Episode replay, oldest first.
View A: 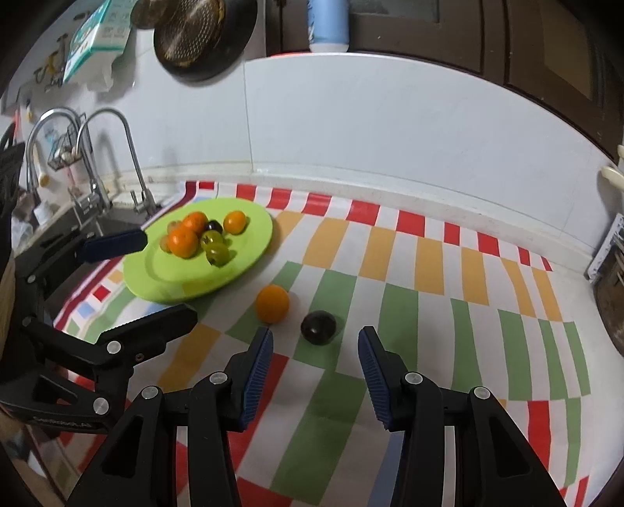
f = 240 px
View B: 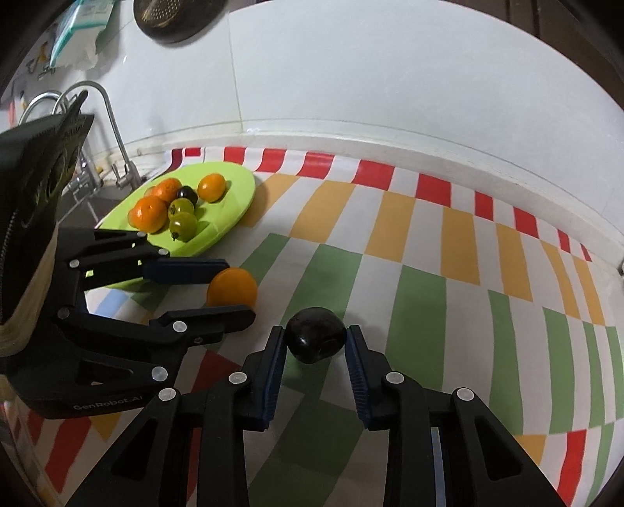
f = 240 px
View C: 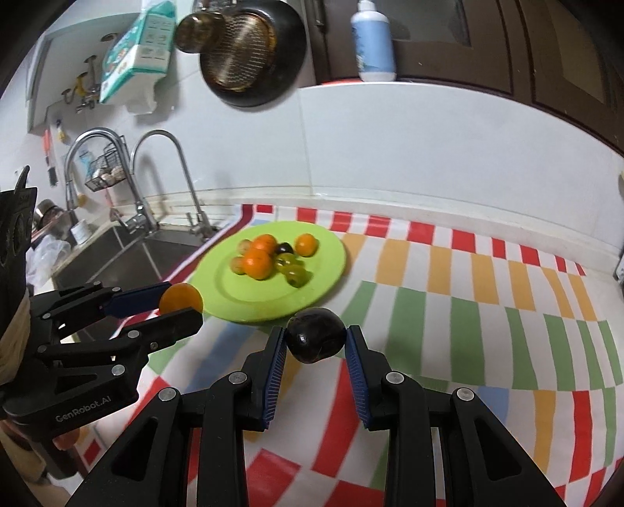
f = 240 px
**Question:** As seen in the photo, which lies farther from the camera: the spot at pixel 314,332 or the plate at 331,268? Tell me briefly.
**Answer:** The farther one is the plate at 331,268.

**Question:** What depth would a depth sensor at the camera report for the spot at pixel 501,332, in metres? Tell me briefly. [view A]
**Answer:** 0.197m or so.

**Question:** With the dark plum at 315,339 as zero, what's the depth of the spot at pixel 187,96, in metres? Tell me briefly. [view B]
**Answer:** 0.172m farther.

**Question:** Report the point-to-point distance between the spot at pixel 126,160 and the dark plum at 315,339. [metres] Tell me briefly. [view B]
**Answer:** Roughly 0.458m.

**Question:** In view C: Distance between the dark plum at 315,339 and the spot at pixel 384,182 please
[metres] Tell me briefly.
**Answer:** Approximately 0.335m.

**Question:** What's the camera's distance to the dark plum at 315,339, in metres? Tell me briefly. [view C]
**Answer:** The dark plum at 315,339 sits about 0.108m away.

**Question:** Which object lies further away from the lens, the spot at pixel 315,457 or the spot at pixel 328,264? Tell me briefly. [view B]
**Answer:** the spot at pixel 328,264

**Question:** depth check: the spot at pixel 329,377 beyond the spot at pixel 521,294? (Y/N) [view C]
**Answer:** N

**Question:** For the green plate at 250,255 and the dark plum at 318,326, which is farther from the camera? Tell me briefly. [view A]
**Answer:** The green plate is the more distant one.

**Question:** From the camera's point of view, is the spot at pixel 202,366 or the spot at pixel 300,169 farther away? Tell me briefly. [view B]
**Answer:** The spot at pixel 300,169, by depth.

